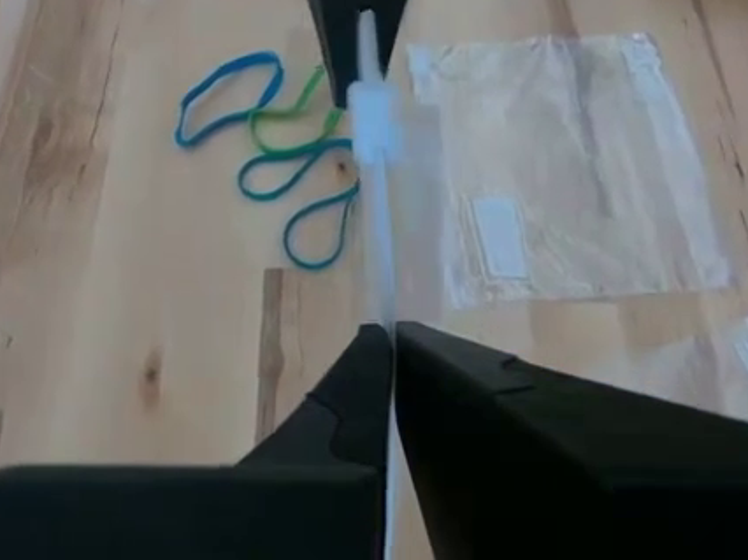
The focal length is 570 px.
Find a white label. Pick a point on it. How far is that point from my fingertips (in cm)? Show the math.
Where the fingertips would meet: at (389, 344), depth ≈ 10.9 cm
White label: at (494, 209), depth ≈ 30.1 cm
Forward = object depth - fingertip depth = 30.1 - 10.9 = 19.2 cm
Right of the fingertips ≈ 7.4 cm
Down from the fingertips ≈ -3.8 cm
Distance = sqrt(forward^2 + right^2 + down^2) = sqrt(19.2^2 + 7.4^2 + (-3.8)^2) = 20.9 cm
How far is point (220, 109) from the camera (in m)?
0.324
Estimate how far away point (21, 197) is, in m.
0.304
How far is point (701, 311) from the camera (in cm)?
28.0
